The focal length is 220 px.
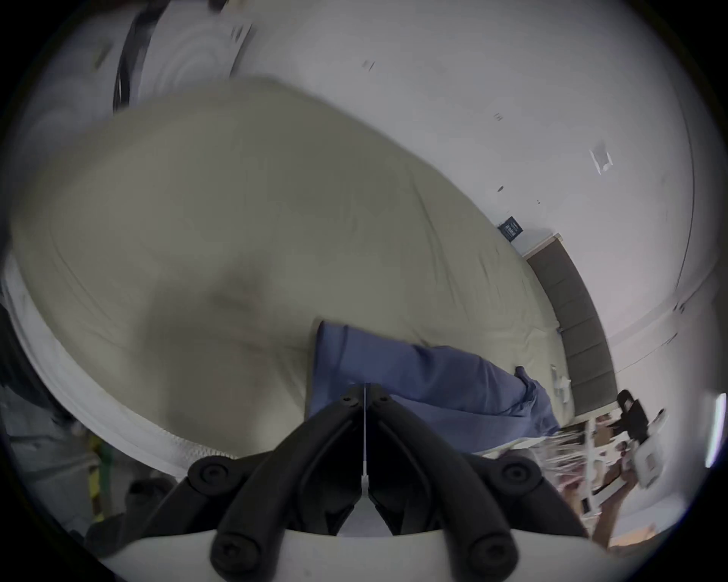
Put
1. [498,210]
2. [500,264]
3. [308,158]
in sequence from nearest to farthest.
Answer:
[308,158] < [500,264] < [498,210]

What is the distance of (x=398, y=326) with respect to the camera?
0.246 m

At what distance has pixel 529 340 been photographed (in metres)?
0.626

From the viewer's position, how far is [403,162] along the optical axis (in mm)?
501

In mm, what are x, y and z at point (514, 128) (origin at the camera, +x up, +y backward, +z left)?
(822, -694, -754)

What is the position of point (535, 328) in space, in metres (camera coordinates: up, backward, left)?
(-0.160, -0.742, -0.748)

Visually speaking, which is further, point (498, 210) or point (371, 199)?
point (498, 210)

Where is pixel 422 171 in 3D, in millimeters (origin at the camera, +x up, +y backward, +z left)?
(356, -562, -171)

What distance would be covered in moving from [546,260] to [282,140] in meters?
1.606

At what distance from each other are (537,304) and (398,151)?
1079 millimetres

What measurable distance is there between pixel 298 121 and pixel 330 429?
44.8 cm

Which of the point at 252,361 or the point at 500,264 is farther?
the point at 500,264

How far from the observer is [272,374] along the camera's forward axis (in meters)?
0.144

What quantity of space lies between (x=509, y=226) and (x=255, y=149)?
1489mm

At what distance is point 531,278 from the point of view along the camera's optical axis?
1142mm

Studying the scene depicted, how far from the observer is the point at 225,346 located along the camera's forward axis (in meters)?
0.132

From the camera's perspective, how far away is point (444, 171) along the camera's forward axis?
2.906ft

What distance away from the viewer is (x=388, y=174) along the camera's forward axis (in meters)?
0.404

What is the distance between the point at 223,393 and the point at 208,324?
50mm

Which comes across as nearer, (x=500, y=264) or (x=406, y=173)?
(x=406, y=173)

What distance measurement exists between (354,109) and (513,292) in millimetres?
830

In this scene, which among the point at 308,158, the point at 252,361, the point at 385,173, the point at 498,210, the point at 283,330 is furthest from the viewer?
the point at 498,210

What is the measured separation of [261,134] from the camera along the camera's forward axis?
0.238 m
